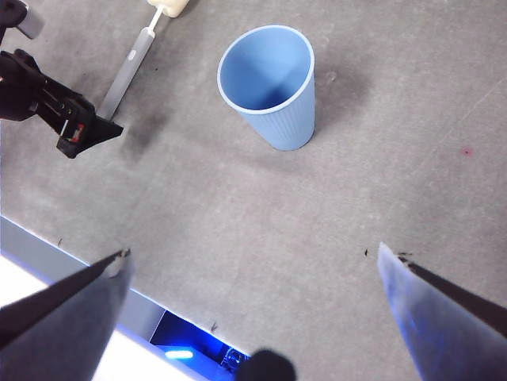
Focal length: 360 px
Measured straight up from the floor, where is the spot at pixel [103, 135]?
Its height is 1.7 inches.
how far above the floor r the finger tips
The tips are 8.6 inches up.
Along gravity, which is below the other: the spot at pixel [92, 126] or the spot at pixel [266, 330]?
It's the spot at pixel [266, 330].
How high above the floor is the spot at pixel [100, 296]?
Its height is 10.4 inches.
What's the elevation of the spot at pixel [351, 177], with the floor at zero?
Its height is 0.0 inches.
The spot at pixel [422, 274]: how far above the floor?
Its height is 9.5 inches.
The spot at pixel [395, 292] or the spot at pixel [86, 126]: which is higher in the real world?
It's the spot at pixel [395, 292].
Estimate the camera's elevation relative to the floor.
The camera is at 13.7 inches.
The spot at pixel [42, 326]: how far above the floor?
Its height is 11.2 inches.
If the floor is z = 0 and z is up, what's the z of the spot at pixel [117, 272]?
Its height is 10.1 inches.
